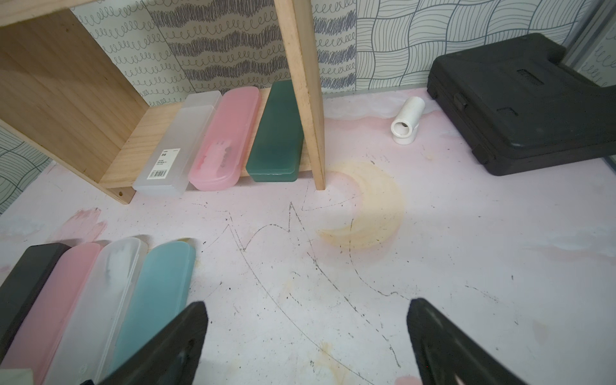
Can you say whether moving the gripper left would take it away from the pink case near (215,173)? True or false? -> false
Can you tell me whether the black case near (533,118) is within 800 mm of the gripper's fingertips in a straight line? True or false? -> true
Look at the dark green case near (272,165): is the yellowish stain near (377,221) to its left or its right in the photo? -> right
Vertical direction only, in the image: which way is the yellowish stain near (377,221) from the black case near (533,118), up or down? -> down
